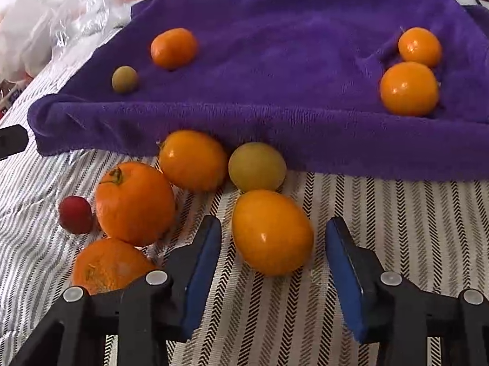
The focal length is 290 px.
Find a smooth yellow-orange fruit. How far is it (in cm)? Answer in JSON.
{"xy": [272, 232], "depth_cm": 10.5}
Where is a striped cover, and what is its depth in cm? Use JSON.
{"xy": [272, 364], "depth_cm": 9.1}
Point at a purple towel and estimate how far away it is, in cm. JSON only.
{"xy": [288, 68], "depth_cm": 20.4}
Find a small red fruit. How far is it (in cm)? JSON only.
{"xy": [76, 213], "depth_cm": 13.2}
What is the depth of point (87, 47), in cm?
31.1
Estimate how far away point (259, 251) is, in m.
0.104
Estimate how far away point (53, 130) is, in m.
0.178
